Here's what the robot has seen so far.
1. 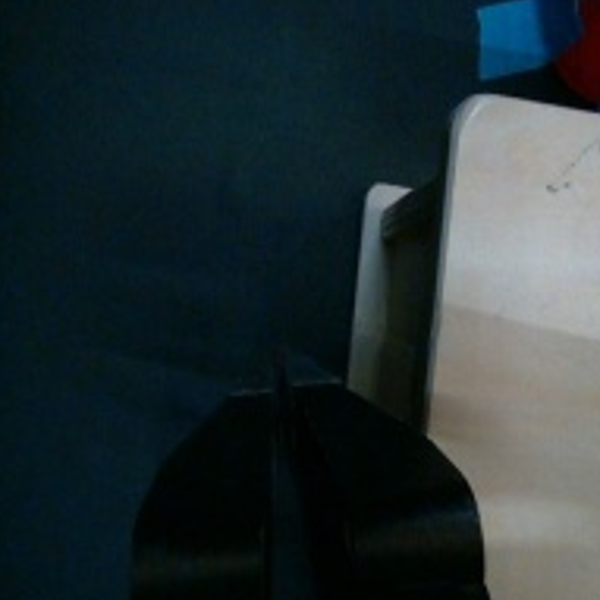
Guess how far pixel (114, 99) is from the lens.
roughly 22 cm
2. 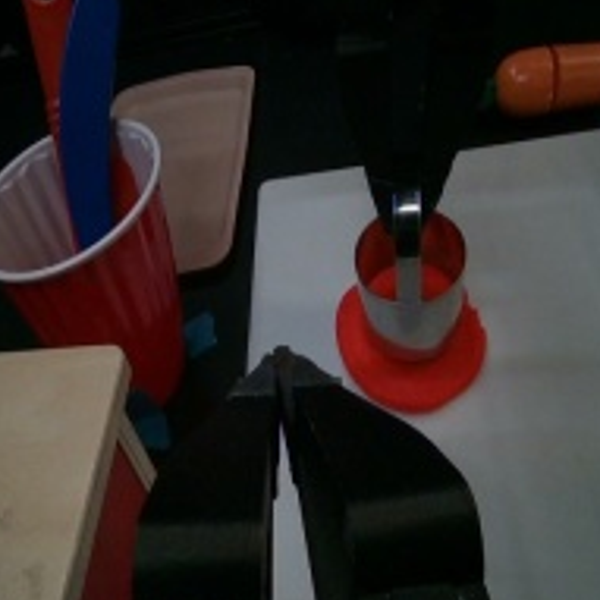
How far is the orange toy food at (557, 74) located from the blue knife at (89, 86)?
roughly 32 cm
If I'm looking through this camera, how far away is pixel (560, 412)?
roughly 26 cm
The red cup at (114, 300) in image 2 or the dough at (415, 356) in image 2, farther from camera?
the dough
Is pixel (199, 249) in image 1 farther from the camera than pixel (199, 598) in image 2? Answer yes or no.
yes
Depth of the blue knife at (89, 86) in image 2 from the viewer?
roughly 25 cm
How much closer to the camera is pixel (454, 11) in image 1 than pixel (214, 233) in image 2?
14 cm
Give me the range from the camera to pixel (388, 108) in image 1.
roughly 23 cm
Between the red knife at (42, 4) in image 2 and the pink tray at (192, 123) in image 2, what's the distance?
roughly 22 cm
